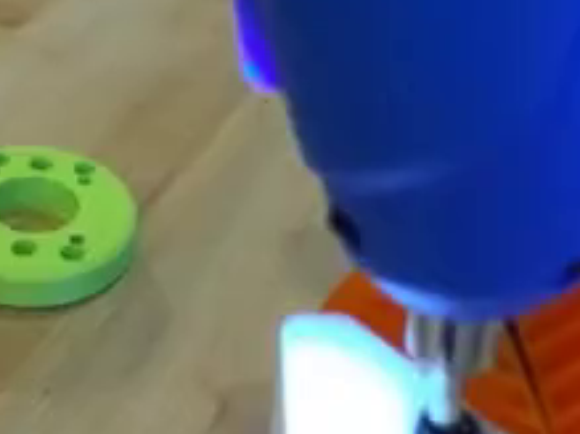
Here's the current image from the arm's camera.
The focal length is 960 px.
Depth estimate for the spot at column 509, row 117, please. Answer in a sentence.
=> I'd say 0.079 m.
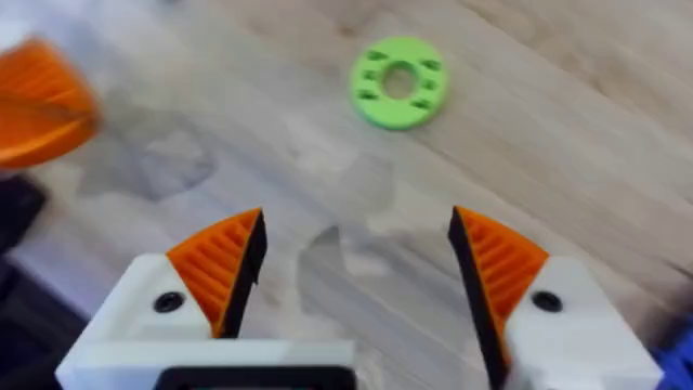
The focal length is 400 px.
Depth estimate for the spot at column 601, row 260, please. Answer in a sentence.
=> I'd say 0.372 m.
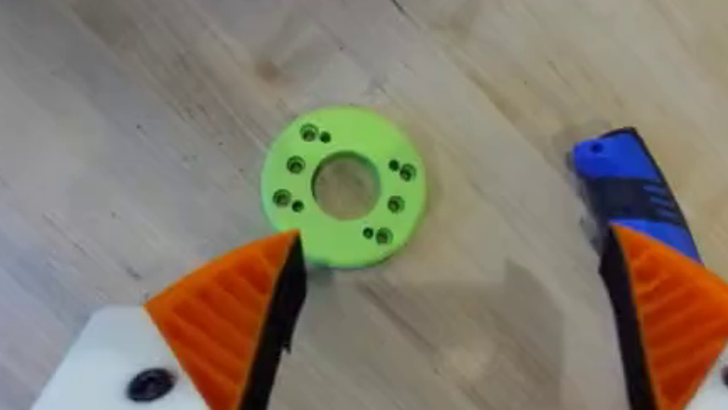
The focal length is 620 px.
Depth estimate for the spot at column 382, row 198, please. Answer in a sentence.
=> I'd say 0.339 m.
